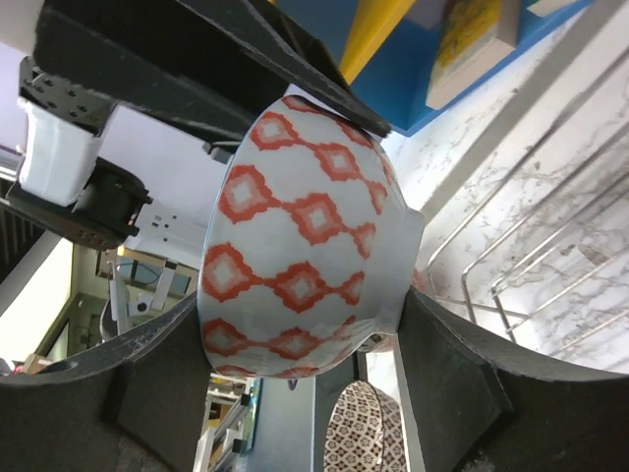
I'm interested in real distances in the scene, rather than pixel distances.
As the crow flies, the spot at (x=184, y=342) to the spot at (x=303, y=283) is 3.5 cm.
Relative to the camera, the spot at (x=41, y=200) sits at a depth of 42.6 cm.
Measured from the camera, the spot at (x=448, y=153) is 48.0 cm away.
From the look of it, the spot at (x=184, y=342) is 10.0 cm from the camera.
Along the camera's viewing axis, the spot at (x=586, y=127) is 29.9 cm out.
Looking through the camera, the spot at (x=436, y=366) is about 9.5 cm away.
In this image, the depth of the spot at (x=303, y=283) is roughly 11.0 cm.
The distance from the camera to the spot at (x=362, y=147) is 13.0 cm.
